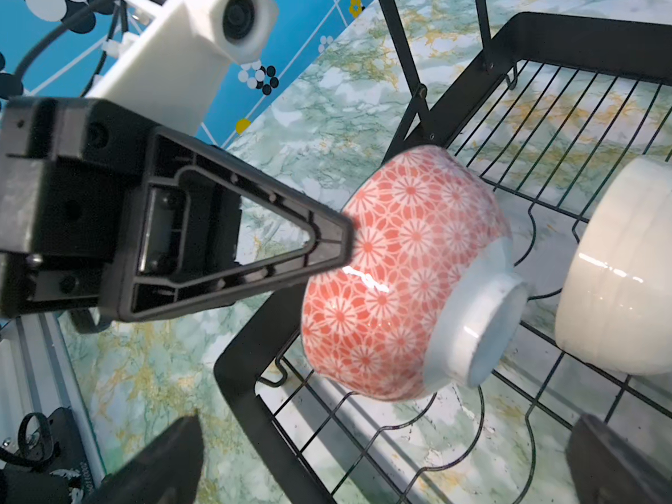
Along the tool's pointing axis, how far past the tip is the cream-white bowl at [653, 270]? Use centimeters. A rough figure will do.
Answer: It's 8 cm.
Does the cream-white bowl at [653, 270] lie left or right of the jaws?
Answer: The cream-white bowl at [653, 270]? right.
